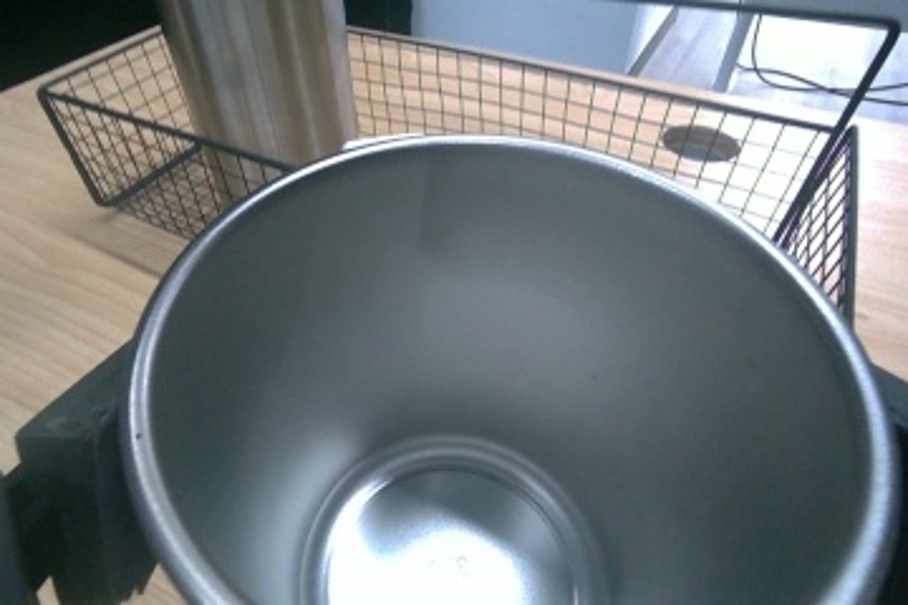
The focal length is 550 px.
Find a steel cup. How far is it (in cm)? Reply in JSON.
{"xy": [505, 379], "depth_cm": 12.3}
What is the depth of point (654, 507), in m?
0.10
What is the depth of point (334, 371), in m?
0.11
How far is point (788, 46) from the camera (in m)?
2.07
